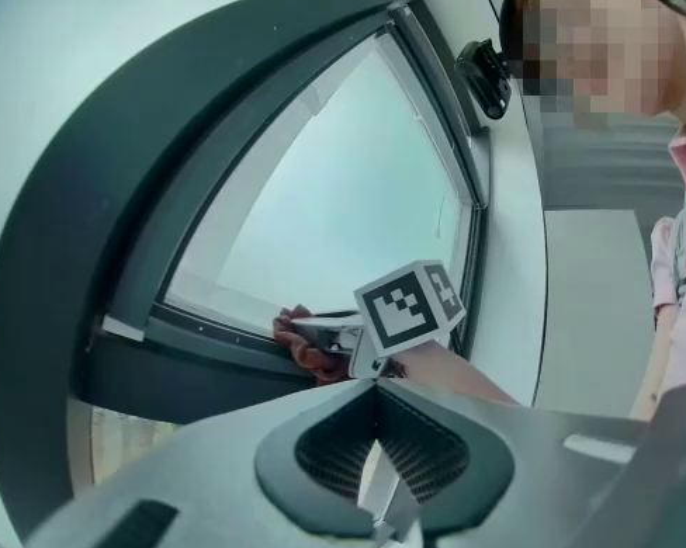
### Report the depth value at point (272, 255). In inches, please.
11.7 in

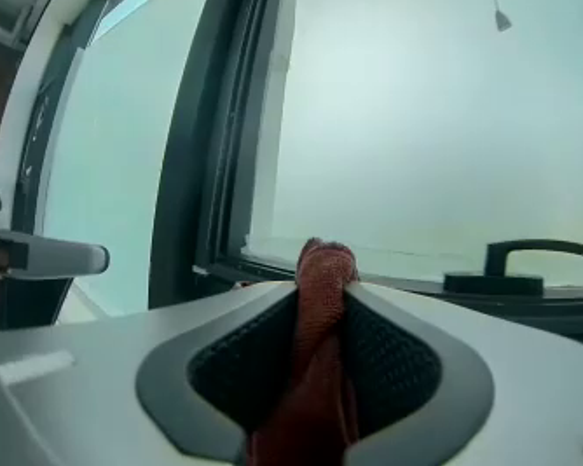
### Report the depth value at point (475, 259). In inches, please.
11.9 in

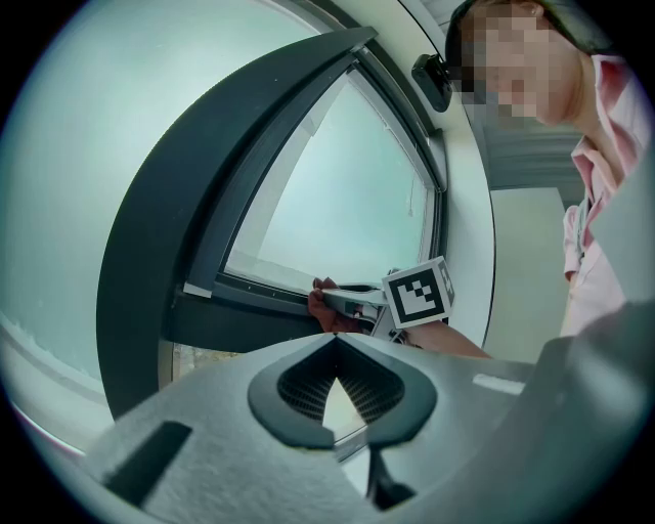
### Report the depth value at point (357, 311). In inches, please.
8.5 in

